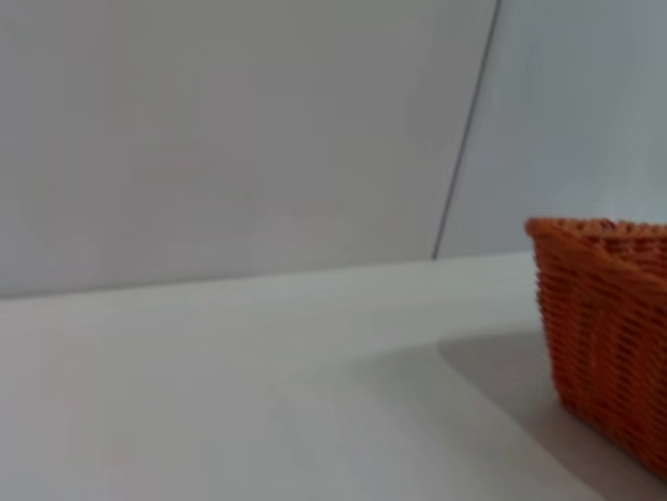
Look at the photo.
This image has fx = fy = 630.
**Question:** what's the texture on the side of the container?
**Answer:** It has a woven, wicker-like texture.

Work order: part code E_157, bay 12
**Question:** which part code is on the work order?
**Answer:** The part code is E_157.

**Question:** Please tell me the depth of the point at column 92, row 109 as seen from the camera.
**Answer:** 0.425 metres

**Question:** Estimate depth: the point at column 343, row 331.
**Answer:** 0.507 metres

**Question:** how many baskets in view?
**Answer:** There is one basket in view.

**Question:** In three-dimensional space, how far apart are the orange basket at pixel column 610, row 324 and the point at column 408, row 336?
**Answer:** 0.177 metres

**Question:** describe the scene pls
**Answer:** A reddish-orange woven basket sits at the right edge of a white surface, partly cut off by the frame. Behind it are plain pale panels with a dark seam between them. The rest of the surface is empty, and the image is a bit blurry.

**Question:** Identify whichever of the point at column 408, row 336 and the orange basket at pixel column 610, row 324 lies farther from the camera.
**Answer:** the point at column 408, row 336

